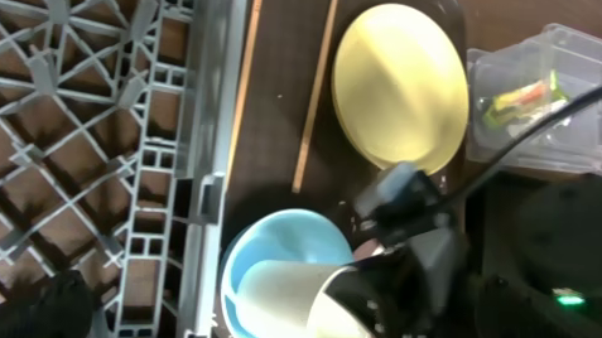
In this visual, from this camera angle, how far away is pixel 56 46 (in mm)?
284

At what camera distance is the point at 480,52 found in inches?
20.45

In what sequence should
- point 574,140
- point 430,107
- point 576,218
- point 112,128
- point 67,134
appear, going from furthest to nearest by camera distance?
point 574,140 > point 430,107 > point 112,128 > point 67,134 > point 576,218

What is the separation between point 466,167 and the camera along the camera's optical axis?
0.50m

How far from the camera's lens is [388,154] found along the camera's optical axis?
1.436ft

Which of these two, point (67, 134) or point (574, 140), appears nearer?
point (67, 134)

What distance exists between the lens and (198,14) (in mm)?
322

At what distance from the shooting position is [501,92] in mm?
499

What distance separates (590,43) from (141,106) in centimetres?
47.3

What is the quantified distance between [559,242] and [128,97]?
0.27m

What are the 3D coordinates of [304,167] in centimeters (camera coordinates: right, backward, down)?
(0.3, -39.1, -0.2)

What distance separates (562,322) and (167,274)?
0.29m

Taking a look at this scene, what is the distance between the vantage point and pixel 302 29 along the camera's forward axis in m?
0.40

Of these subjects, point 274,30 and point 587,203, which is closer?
point 587,203

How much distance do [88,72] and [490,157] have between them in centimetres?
45.5

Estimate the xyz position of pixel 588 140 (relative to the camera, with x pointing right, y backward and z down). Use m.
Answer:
(0.430, -0.631, -0.043)

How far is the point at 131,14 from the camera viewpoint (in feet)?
1.02

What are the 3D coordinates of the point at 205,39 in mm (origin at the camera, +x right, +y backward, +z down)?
(-72, -300, -97)

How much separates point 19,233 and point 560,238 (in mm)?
313

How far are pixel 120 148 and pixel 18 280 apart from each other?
0.376 ft

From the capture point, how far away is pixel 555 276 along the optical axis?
159 millimetres

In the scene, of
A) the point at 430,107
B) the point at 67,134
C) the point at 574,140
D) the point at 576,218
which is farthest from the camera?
the point at 574,140

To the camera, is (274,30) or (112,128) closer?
(112,128)
